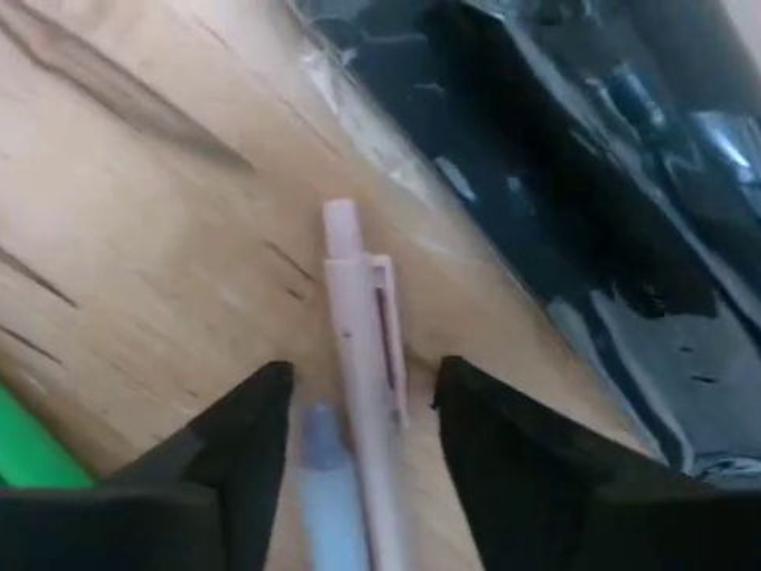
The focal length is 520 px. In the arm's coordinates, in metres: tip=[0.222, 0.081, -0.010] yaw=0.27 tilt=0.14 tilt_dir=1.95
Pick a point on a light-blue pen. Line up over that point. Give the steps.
Light-blue pen: at (328, 481)
Spot straight below the gripper: (360, 375)
Gap right in the image ≈ -0.006 m
Gap up in the image ≈ -0.025 m
Image right, in the arm's axes = (cos(yaw), sin(yaw)) = (cos(0.27), sin(0.27)) = (0.964, 0.267)
Image up, in the arm's axes = (-sin(yaw), cos(yaw)) = (-0.267, 0.964)
Move = gap right × image right + gap up × image up = -0.006 × (0.964, 0.267) + (-0.025) × (-0.267, 0.964) = (0.001, -0.026) m
Goal = tip + move = (0.222, 0.081) + (0.001, -0.026) = (0.223, 0.055) m
Length of the move = √(0.001² + (-0.026)²) = 0.026 m
Lined up to begin with (within 0.02 m)? 0.026 ≥ 0.02, so no
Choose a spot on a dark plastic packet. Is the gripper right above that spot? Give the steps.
Dark plastic packet: at (585, 111)
Spot straight below the gripper: (360, 375)
Gap right in the image ≈ 0.041 m
Gap up in the image ≈ 0.053 m
Image right, in the arm's axes = (cos(yaw), sin(yaw)) = (cos(0.27), sin(0.27)) = (0.964, 0.267)
Image up, in the arm's axes = (-sin(yaw), cos(yaw)) = (-0.267, 0.964)
Move = gap right × image right + gap up × image up = 0.041 × (0.964, 0.267) + 0.053 × (-0.267, 0.964) = (0.025, 0.062) m
Goal = tip + move = (0.222, 0.081) + (0.025, 0.062) = (0.247, 0.143) m
Length of the move = √(0.025² + 0.062²) = 0.067 m
Lined up (within 0.02 m)? 0.067 ≥ 0.02, so no
